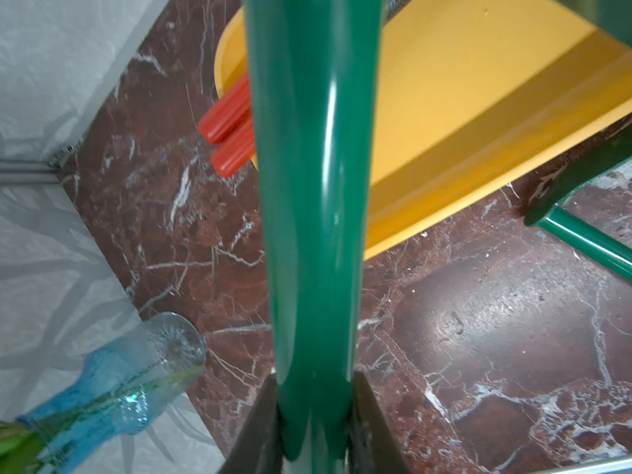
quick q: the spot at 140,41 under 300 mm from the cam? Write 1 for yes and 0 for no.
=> 0
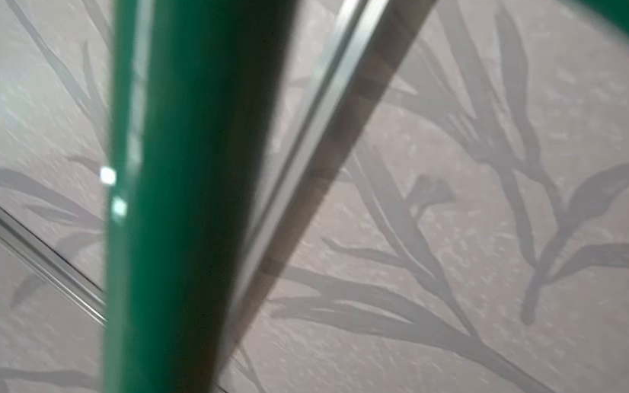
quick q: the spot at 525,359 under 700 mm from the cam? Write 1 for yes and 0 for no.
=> 1
